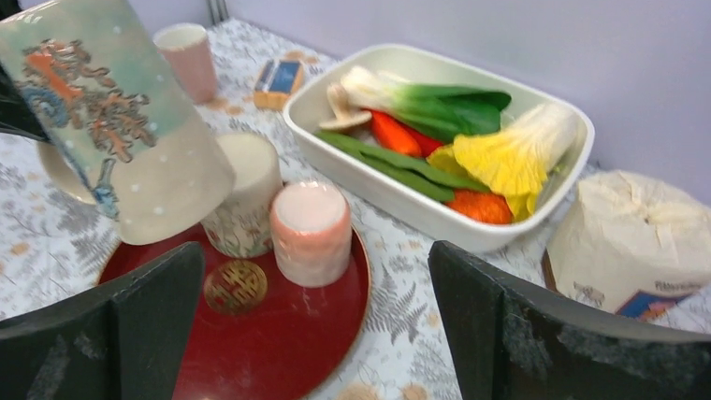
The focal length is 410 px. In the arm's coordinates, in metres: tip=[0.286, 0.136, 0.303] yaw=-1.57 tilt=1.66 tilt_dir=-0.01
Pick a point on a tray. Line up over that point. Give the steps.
Tray: at (274, 337)
Spot straight below the gripper: below the image
Error right in the image ≈ -0.056 m
Error up in the image ≈ 0.102 m
Image right, in the arm's axes = (cos(yaw), sin(yaw)) = (cos(-1.57), sin(-1.57)) = (0.001, -1.000)
Image up, in the arm's axes = (-sin(yaw), cos(yaw)) = (1.000, 0.001)
Move = error right * image right + error up * image up = -0.056 * (0.001, -1.000) + 0.102 * (1.000, 0.001) = (0.102, 0.056) m
Target = tip + move = (0.286, 0.136) + (0.102, 0.056) = (0.388, 0.192) m
Length of the move = sqrt(0.102^2 + 0.056^2) = 0.116 m
Already lined up (within 0.02 m)? 0.116 >= 0.02, so no
